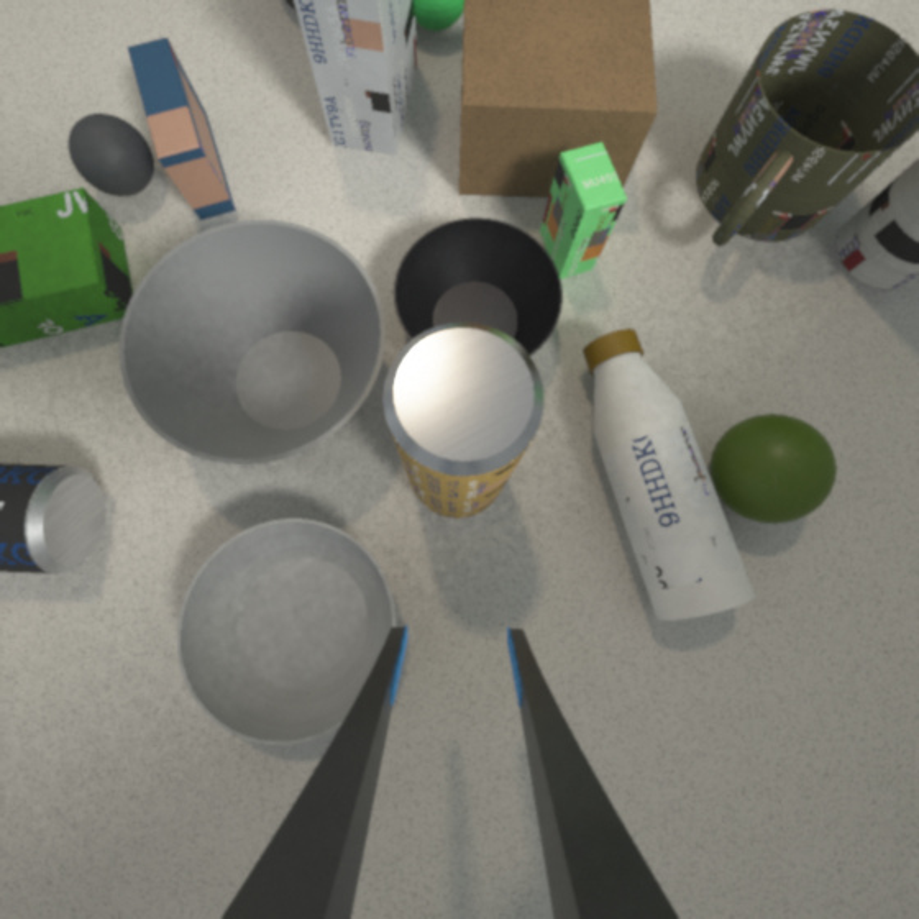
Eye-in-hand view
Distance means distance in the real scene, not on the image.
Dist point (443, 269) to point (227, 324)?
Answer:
About 0.125 m.
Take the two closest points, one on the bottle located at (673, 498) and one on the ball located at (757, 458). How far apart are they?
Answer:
About 0.004 m.
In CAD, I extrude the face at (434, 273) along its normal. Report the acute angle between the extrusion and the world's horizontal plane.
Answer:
About 35 degrees.
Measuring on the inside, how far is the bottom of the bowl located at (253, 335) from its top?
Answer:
About 0.057 m.
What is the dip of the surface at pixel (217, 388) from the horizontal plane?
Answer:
About 59 degrees.
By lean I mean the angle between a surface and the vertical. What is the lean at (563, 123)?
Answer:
About 0 degrees.
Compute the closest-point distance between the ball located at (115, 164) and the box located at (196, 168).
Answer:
About 0.012 m.
